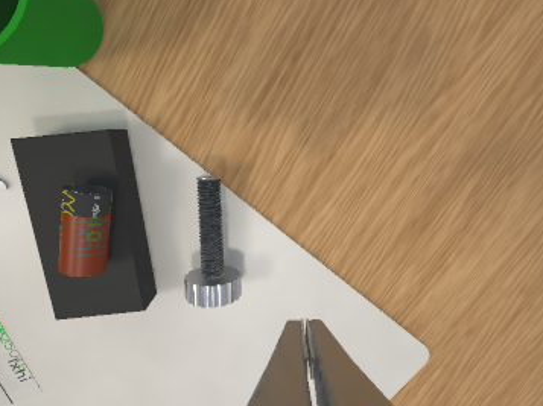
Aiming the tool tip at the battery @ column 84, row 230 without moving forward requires 11.9 cm left and 1.6 cm up.
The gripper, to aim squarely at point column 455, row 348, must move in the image down.
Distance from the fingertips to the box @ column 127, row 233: 14.8 cm.
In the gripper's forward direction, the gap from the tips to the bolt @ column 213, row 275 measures 10.9 cm.
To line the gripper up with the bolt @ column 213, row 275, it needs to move 5.3 cm left.
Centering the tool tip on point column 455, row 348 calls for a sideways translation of 13.2 cm right.
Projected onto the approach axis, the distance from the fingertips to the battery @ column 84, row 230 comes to 7.9 cm.
